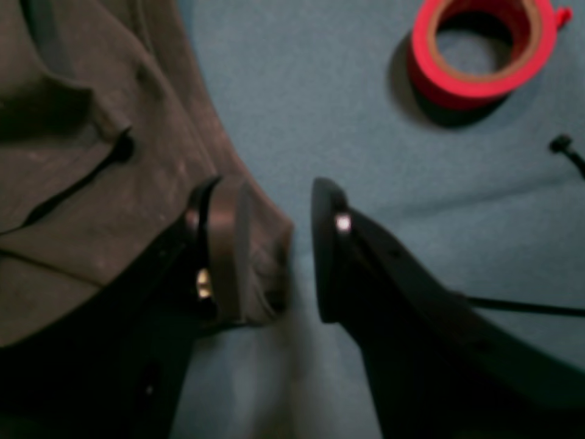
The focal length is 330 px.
Query: The point at (411, 198) — depth (mm)?
Result: 141 millimeters
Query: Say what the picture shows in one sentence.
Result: A dark two-fingered gripper is over a blue-grey surface with a rumpled brown cloth and a roll of red tape on it.
Query: Tell me how far into the scene the point at (259, 100) sits, measured from the camera. (Unit: mm)
Result: 150 millimeters
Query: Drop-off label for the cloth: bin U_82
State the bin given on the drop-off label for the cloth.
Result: The cloth should go in bin U_82.
Query: Quick one: depth of the red tape roll at pixel (481, 55) (mm)?
Result: 137 millimeters
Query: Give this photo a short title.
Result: Gripper above cloth and red tape
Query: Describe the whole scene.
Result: Two dark gripper fingers reach in from the bottom of the view over a blue-grey surface. A crumpled brown cloth lies on the left, and a roll of red tape sits at the top right. Thin black cord-like pieces are visible at the right edge.
